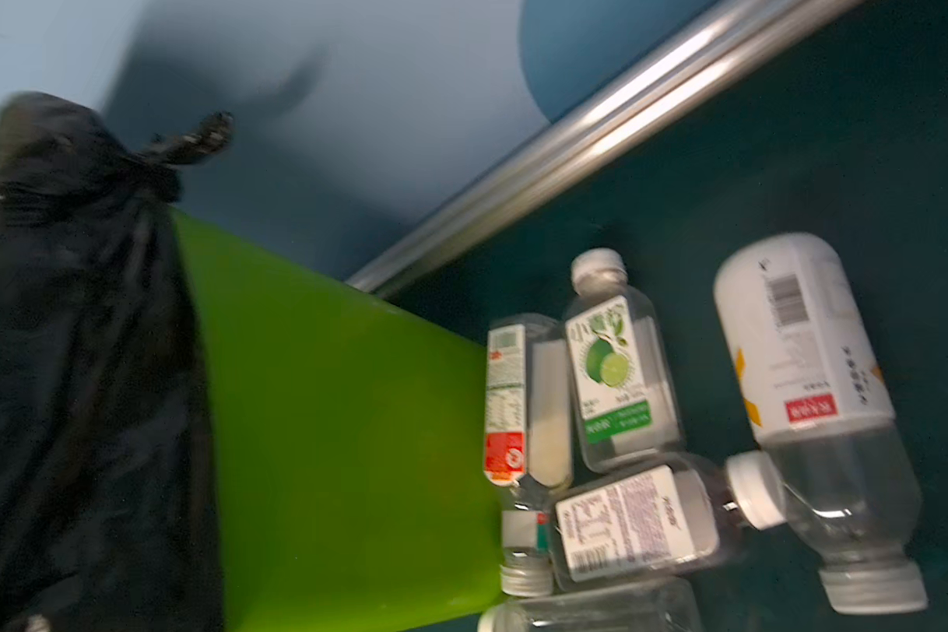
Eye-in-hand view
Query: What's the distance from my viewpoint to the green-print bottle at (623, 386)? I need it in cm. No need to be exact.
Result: 37 cm
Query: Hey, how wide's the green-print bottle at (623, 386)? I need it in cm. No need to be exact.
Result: 7 cm
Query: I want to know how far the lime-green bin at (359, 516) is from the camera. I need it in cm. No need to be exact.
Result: 34 cm
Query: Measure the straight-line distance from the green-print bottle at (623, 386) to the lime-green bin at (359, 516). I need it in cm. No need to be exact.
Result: 20 cm
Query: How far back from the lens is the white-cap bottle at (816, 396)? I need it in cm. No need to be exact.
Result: 26 cm
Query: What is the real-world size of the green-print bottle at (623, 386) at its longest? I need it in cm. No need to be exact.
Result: 16 cm
